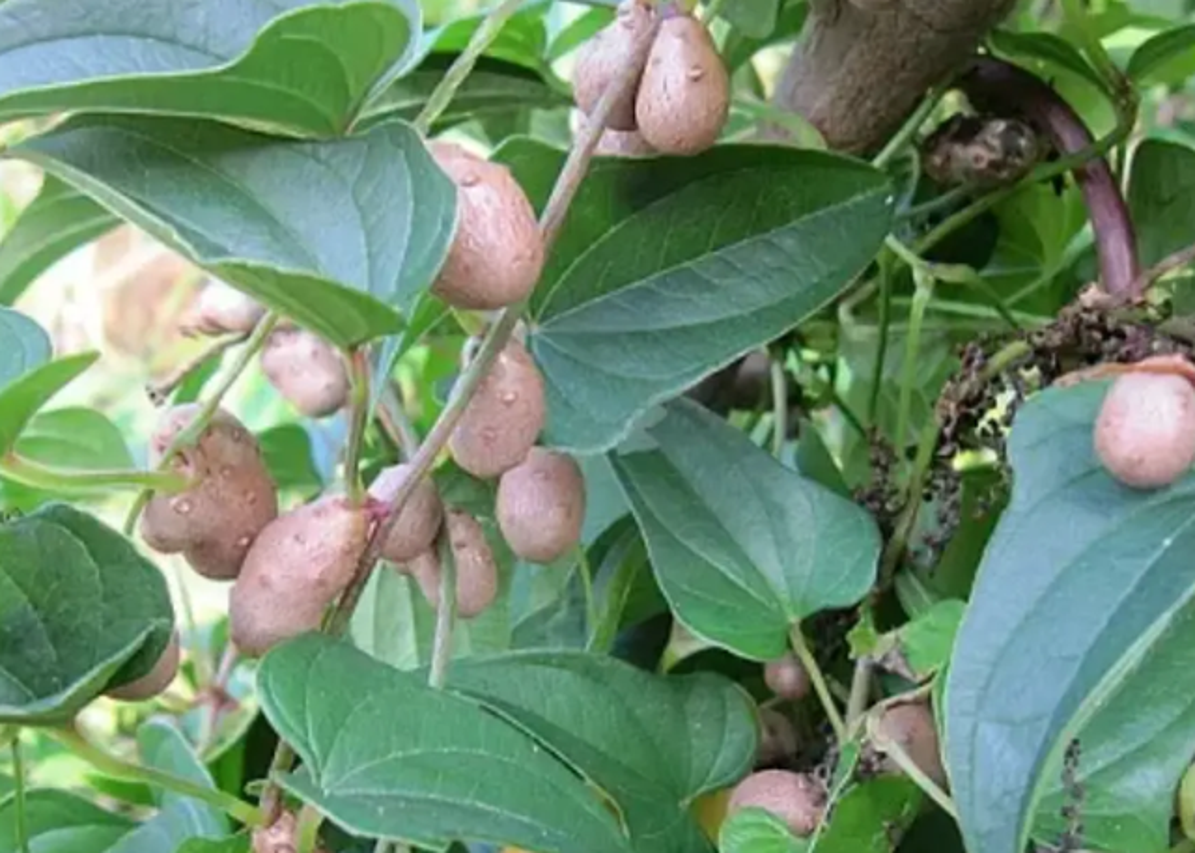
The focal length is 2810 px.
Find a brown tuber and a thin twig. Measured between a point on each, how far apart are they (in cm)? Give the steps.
Brown tuber: pixel (210, 495), depth ≈ 45.4 cm
Thin twig: pixel (206, 411), depth ≈ 45.3 cm
Offset across the image ≈ 1.4 cm
Depth offset = 45.4 - 45.3 = 0.1 cm
Distance = √(offset across the image² + depth offset²) = √(1.4² + 0.1²) = 1.4 cm
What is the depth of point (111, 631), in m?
0.44
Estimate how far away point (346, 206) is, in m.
0.43
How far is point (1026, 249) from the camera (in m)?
0.63
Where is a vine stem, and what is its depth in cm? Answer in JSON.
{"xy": [480, 359], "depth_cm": 45.1}
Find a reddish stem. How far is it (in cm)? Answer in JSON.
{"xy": [1068, 140], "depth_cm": 53.6}
